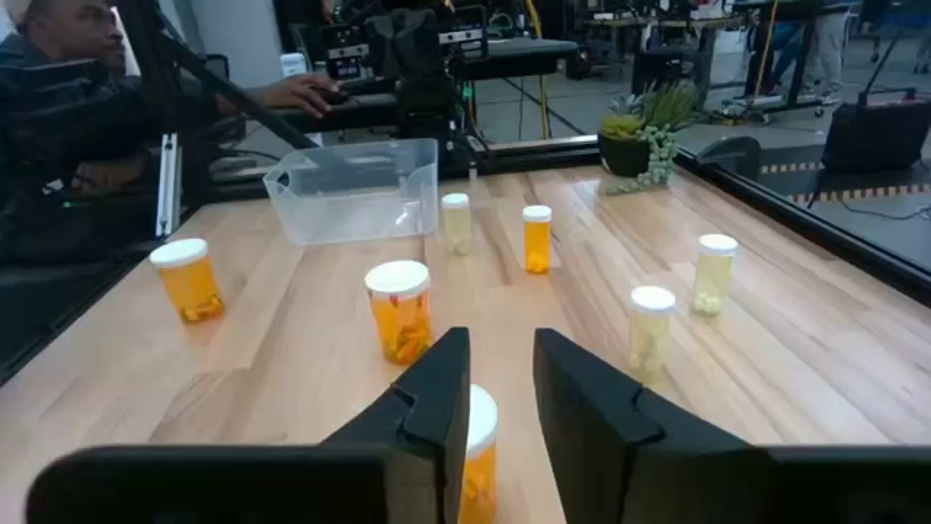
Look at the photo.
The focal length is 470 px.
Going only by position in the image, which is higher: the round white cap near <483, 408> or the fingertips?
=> The fingertips
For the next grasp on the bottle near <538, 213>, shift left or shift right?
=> Right
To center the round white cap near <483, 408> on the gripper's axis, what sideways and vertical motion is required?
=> Left: 0.2 centimetres, down: 8.2 centimetres
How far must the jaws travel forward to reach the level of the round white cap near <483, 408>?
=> 8.5 centimetres
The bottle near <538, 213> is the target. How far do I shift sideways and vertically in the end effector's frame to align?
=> Right: 5.6 centimetres, down: 5.1 centimetres
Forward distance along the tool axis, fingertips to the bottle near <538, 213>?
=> 32.6 centimetres
